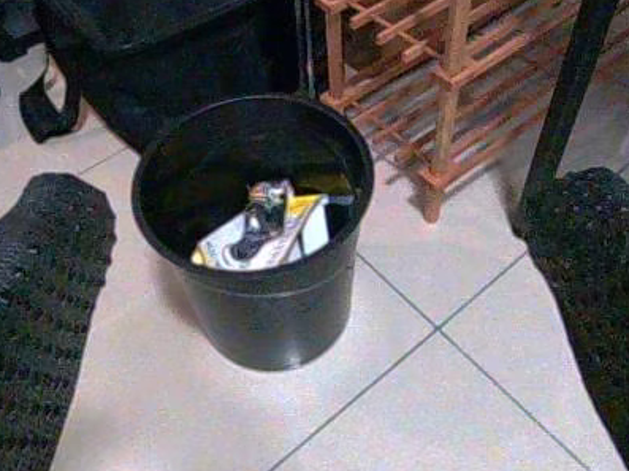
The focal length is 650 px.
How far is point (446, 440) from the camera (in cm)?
72.5
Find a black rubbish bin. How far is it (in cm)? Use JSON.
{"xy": [271, 317], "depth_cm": 68.0}
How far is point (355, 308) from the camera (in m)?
0.842
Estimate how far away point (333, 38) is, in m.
0.881
